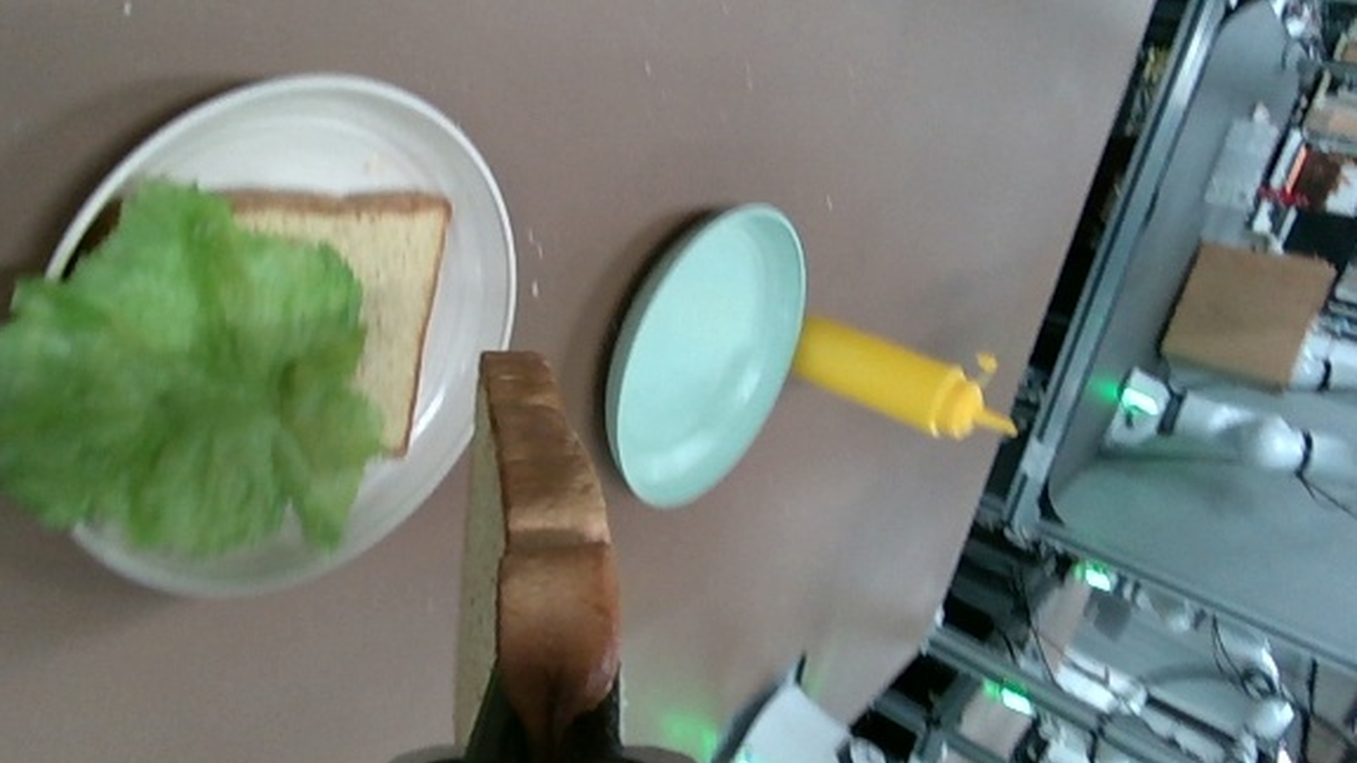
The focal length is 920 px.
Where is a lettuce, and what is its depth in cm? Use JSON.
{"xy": [182, 377], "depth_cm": 29.3}
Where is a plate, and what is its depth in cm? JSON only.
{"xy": [465, 271], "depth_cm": 40.7}
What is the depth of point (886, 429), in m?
1.006
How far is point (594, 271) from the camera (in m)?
0.502
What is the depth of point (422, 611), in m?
0.488
